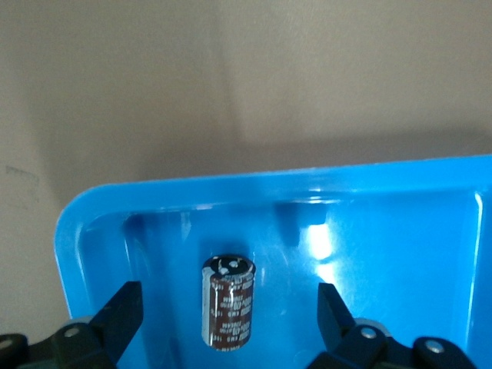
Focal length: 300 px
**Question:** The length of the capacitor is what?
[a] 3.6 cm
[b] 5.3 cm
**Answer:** b

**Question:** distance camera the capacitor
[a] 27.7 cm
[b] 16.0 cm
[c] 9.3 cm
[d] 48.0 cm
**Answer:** b

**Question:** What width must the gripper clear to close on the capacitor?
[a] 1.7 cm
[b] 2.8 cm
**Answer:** b

